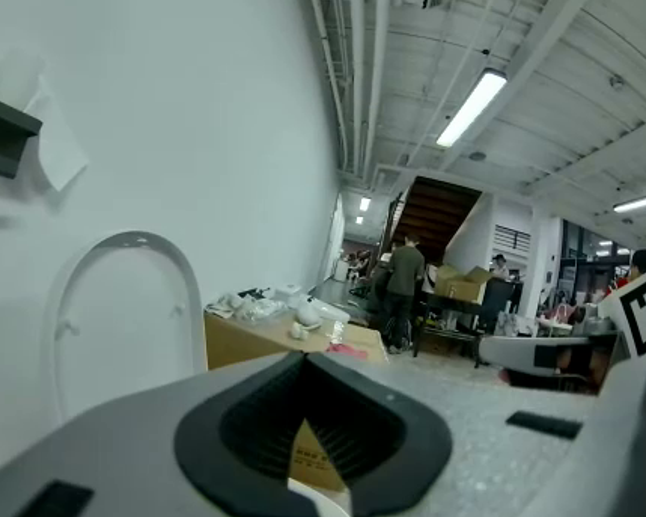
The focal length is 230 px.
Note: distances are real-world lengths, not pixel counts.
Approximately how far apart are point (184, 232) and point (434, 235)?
15.550ft

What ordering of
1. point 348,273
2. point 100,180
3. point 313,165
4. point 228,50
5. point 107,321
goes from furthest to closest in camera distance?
point 348,273 → point 313,165 → point 228,50 → point 100,180 → point 107,321

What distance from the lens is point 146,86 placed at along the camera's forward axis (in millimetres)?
372

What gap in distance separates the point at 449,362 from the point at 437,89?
3.260m

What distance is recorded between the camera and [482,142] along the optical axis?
2.423 m

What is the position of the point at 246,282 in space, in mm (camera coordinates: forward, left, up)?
(1272, 445, -144)

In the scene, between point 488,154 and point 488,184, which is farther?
point 488,184

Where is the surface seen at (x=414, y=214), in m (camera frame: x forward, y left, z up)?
(4.255, -1.799, 0.835)

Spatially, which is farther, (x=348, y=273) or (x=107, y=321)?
(x=348, y=273)

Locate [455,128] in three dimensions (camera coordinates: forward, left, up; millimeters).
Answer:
(1976, -1390, 1305)

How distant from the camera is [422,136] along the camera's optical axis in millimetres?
2438

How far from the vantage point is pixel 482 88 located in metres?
1.344

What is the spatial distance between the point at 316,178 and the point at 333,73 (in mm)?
1062

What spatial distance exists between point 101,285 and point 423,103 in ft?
9.614

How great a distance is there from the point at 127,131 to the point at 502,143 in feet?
11.716

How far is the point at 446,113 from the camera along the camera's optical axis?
85.16 inches

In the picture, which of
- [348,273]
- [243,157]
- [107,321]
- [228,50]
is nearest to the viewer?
[107,321]

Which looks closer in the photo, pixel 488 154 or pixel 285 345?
pixel 285 345

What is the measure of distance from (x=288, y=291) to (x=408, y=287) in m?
1.776

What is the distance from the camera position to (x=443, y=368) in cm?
253.6

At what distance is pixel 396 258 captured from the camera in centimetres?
283.0

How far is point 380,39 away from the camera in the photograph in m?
1.147

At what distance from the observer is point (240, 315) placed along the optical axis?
3.208ft
